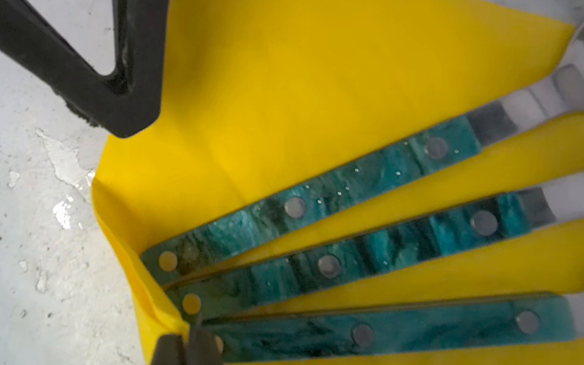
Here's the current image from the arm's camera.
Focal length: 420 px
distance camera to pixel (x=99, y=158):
15.0 cm
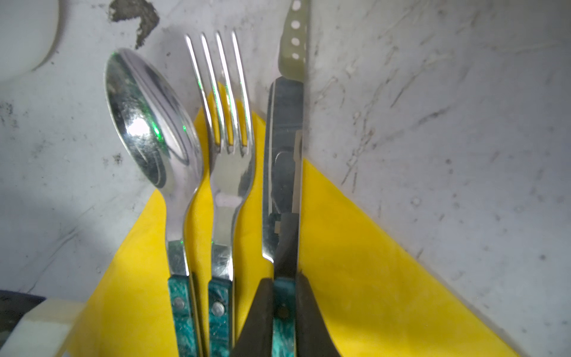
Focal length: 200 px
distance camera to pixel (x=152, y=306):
12.0 cm
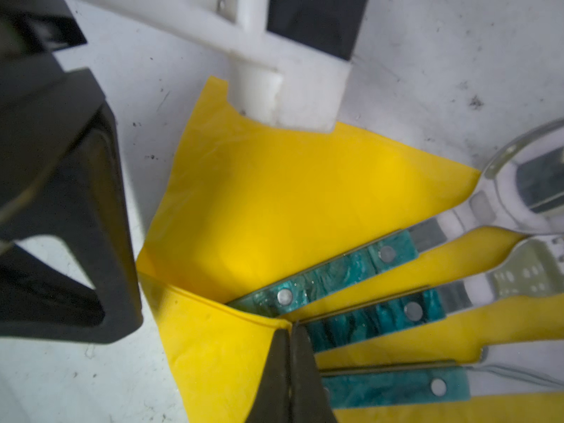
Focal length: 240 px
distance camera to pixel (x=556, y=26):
10.8 cm
